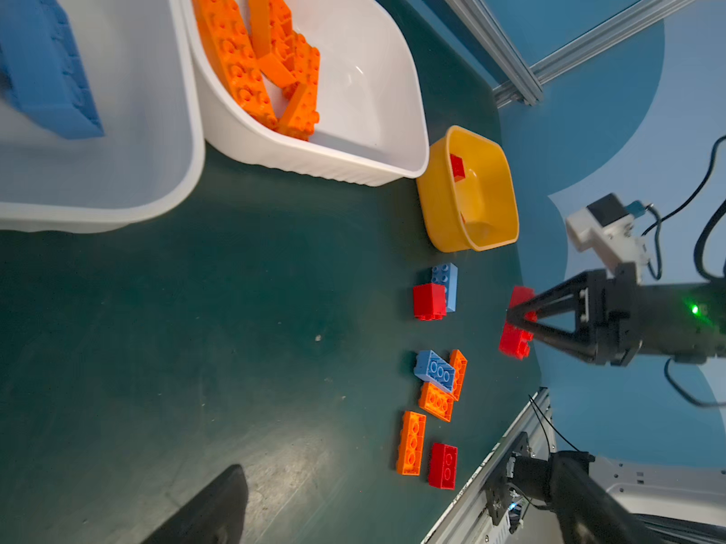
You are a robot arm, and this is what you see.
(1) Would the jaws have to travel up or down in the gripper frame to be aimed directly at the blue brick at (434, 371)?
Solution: down
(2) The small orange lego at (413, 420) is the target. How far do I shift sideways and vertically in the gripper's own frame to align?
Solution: 0.6 inches to the right; 8.2 inches down
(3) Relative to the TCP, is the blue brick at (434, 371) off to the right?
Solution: yes
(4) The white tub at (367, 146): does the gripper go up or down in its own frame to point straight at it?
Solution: up
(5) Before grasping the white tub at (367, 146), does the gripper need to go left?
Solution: yes
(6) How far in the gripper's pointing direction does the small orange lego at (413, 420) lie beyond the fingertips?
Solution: 7.8 inches
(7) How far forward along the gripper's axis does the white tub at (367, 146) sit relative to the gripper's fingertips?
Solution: 13.2 inches
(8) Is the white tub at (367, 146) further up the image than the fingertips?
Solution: yes
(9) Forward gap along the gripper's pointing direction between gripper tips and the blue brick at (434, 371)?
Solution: 9.5 inches
